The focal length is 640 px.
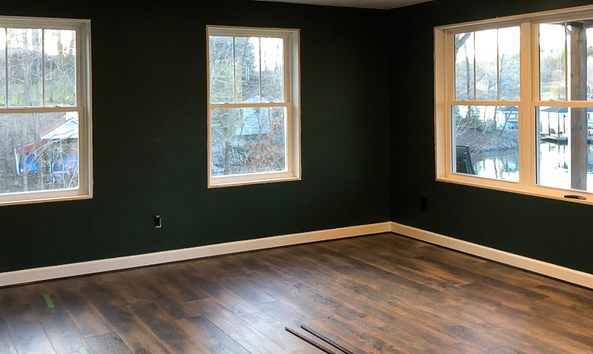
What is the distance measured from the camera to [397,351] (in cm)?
363

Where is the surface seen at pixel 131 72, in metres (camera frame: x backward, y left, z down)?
(-5.36, 1.39, -0.87)

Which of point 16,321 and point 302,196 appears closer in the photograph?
point 16,321

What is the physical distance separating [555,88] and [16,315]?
4313mm

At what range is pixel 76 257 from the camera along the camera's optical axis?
524 cm

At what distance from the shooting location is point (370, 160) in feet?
22.0

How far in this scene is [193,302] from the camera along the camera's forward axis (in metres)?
4.51

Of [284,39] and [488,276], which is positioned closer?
[488,276]

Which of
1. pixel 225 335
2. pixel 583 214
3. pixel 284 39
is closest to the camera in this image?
pixel 225 335

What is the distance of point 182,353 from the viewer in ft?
11.8

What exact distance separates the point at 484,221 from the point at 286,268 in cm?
181

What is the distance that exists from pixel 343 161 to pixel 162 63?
82.5 inches

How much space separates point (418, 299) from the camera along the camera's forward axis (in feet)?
15.0

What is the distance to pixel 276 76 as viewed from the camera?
20.4ft

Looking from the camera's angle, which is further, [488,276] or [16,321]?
[488,276]

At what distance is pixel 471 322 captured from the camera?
4.07 meters

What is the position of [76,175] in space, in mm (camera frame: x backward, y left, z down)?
(-5315, 1830, -13)

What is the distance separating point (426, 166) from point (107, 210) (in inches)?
120

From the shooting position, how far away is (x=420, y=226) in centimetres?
645

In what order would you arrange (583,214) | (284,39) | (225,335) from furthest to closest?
1. (284,39)
2. (583,214)
3. (225,335)

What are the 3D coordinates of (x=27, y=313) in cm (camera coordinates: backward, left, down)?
(-428, 180, 91)

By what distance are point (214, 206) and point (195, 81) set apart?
114cm

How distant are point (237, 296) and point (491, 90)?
2.88 metres
